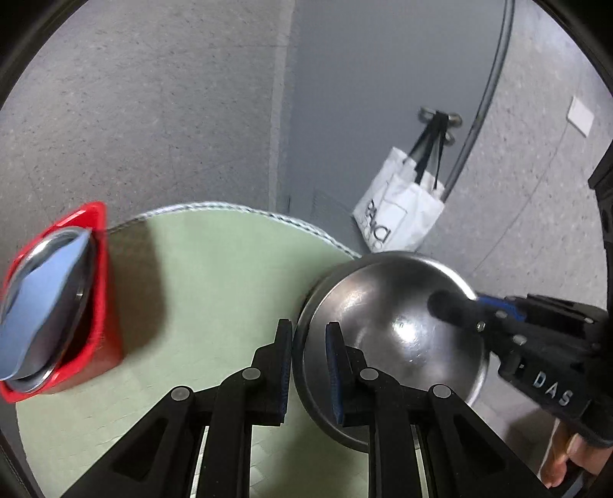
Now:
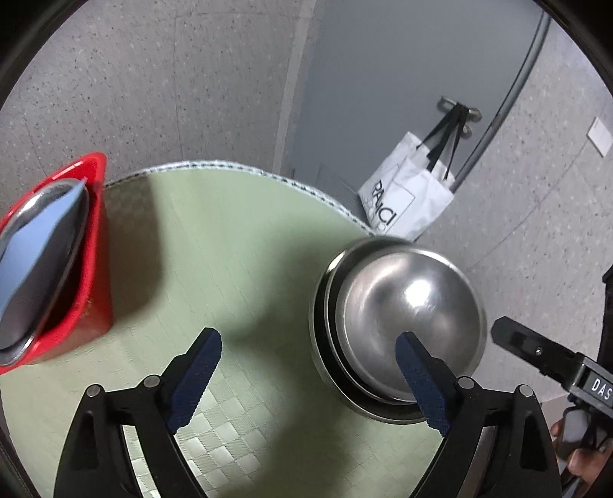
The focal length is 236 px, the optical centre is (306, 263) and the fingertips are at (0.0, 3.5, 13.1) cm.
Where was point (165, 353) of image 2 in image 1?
[176, 380]
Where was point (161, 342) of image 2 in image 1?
[169, 371]
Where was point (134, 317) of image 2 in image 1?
[143, 350]
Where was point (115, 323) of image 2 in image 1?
[126, 356]
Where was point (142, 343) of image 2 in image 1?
[152, 373]
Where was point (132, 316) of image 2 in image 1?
[141, 349]
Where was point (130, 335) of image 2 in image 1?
[140, 366]
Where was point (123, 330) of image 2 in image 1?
[134, 361]
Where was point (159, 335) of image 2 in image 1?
[167, 365]
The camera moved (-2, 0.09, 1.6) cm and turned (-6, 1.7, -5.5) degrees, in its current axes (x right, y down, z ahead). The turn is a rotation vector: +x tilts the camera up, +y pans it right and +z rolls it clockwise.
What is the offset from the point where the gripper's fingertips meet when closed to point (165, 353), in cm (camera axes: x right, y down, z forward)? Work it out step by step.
Same point in image 1: (176, 380)
Lens distortion: too large to triangulate
Estimated depth ≈ 13.8 cm
Right of the camera ≈ -10.1 cm
Down from the camera ≈ 6.4 cm
From the fingertips = (right, down, depth) − fingertips = (-10.1, 6.4, 13.8) − (0.0, 3.5, 13.1) = (-10.1, 2.9, 0.7) cm
If I closed now, would that point be between the fingertips? no
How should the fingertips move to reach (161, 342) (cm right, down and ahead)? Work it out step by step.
Same point in image 1: (169, 371)
Lens distortion: too large to triangulate
Estimated depth ≈ 14.3 cm
Right of the camera ≈ -10.7 cm
Down from the camera ≈ 5.8 cm
From the fingertips = (right, down, depth) − fingertips = (-10.7, 5.8, 14.3) − (0.0, 3.5, 13.1) = (-10.7, 2.3, 1.2) cm
If I closed now, would that point be between the fingertips? no
